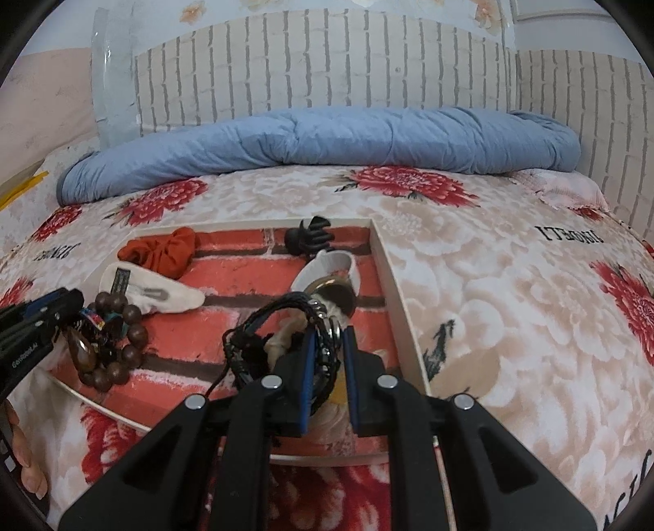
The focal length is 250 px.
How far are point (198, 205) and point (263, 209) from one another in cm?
15.5

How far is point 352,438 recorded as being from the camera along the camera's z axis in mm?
122

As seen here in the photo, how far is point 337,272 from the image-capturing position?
0.767 feet

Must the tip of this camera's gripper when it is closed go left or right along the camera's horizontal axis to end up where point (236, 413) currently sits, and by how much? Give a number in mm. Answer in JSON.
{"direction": "left", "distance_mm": 26}

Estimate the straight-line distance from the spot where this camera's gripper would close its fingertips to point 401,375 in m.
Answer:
0.065

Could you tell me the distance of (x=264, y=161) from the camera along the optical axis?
0.594 meters

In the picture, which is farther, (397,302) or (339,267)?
(339,267)

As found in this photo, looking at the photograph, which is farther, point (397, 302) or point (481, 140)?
point (481, 140)

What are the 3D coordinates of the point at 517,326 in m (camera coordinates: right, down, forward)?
(0.171, 0.053, 0.175)

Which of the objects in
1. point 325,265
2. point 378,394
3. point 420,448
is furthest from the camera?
point 325,265

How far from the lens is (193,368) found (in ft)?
0.514

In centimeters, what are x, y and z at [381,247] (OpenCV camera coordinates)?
(5.1, -2.0, 23.5)

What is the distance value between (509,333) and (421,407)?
17.3cm

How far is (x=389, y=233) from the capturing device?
0.313 m

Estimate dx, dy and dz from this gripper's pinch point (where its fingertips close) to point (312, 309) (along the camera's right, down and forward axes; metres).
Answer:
(-0.009, -0.015, 0.002)

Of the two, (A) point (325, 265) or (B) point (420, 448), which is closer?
(B) point (420, 448)

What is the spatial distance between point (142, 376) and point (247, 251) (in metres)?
0.181

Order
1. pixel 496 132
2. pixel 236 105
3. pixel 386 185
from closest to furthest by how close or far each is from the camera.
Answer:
pixel 386 185 < pixel 496 132 < pixel 236 105

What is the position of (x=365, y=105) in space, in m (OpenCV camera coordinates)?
(0.155, -0.666, 0.867)

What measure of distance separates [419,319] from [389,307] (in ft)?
0.100

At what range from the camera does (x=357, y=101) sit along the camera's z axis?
85.8 cm

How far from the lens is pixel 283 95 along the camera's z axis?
832 millimetres

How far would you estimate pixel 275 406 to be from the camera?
67 mm

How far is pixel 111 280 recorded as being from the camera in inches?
6.70

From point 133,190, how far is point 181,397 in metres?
0.734

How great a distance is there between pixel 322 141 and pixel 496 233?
44.8cm

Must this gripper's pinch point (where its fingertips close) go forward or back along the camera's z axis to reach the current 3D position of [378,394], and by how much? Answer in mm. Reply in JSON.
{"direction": "back", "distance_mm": 58}
